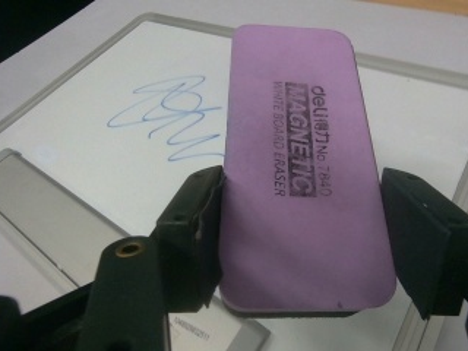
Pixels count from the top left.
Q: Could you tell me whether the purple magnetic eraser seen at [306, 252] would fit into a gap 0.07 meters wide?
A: yes
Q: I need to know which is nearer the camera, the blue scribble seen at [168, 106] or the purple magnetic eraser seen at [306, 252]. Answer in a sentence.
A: The purple magnetic eraser sits closer.
